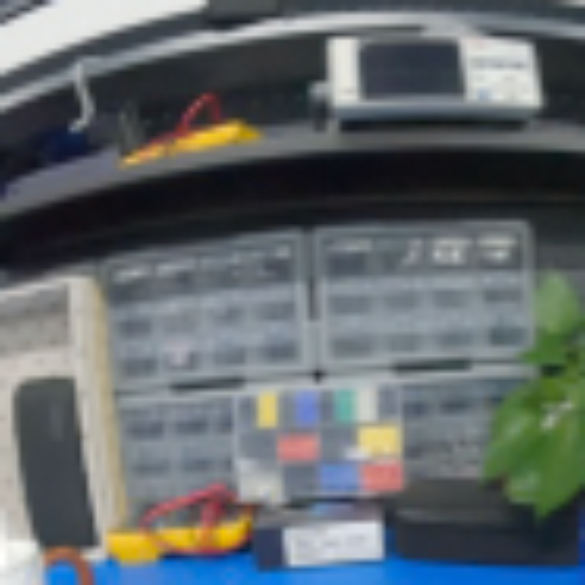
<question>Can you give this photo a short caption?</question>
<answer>Cluttered workbench with storage organizers</answer>
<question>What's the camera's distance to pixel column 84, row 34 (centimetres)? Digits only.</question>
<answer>90.7</answer>
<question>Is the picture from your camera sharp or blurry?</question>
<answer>Blurry and low resolution</answer>
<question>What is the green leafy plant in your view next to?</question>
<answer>It is next to the clear compartment boxes, on their right.</answer>
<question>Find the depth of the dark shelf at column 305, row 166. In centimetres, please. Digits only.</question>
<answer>62.3</answer>
